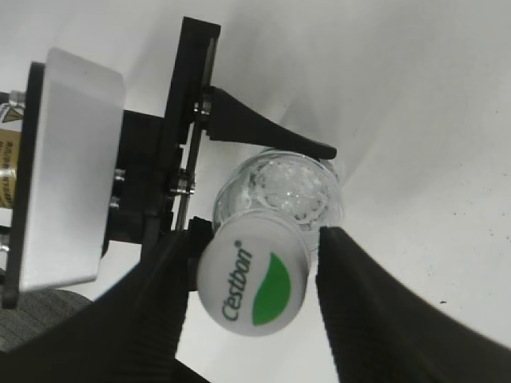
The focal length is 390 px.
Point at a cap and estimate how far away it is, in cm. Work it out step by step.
Location: (254, 265)
Endpoints: (242, 334), (264, 209)
Apparent size = sqrt((264 - 242)^2 + (334 - 209)^2) = 127 px
Actual size: about 3.6 cm
Depth = focal length * actual size / apparent size = 390 * 3.6 / 127 = 11.1 cm
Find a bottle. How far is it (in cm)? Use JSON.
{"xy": [275, 201], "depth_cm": 16.7}
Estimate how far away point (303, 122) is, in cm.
27.4
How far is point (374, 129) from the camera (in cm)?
26.6
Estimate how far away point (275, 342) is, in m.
0.313
